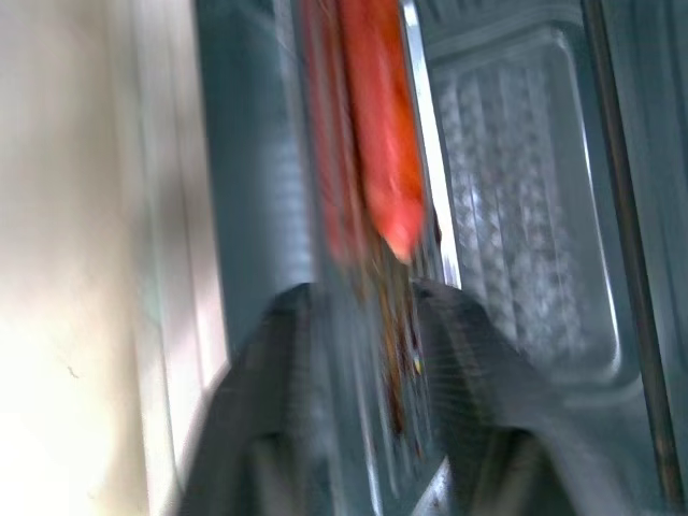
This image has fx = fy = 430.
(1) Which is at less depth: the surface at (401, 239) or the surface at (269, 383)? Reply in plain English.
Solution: The surface at (269, 383) is nearer.
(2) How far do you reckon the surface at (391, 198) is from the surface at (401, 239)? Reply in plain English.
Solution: It's about 1.2 cm.
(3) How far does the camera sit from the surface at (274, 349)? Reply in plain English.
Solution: It's roughly 7.1 cm from the lens.
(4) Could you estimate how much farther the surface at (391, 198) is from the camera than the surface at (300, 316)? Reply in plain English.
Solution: I'd say 3.9 cm.
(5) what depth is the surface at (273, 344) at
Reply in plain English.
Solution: It's roughly 7.3 cm from the lens.
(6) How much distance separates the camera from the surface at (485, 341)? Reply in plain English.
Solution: 6.9 cm from the camera.
